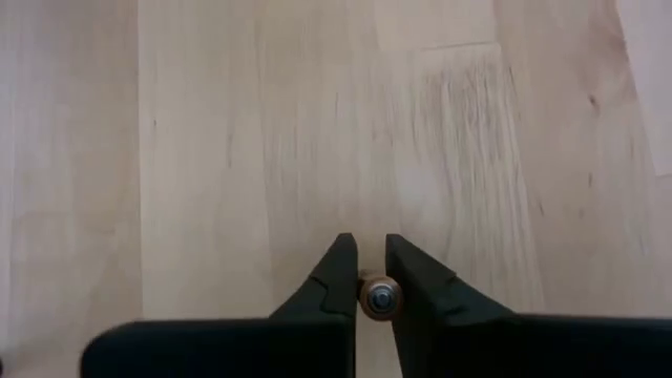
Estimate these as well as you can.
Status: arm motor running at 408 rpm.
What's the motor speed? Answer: The arm motor is running at 408 rpm.
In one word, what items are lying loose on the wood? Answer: None
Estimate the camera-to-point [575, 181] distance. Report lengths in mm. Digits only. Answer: 121
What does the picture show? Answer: A black gripper holds a small, round copper-coloured object with a metallic tip above a pale wooden surface.
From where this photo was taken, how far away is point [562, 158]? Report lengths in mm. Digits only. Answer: 122
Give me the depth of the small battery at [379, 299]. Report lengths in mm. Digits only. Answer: 82
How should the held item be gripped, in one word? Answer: Gently
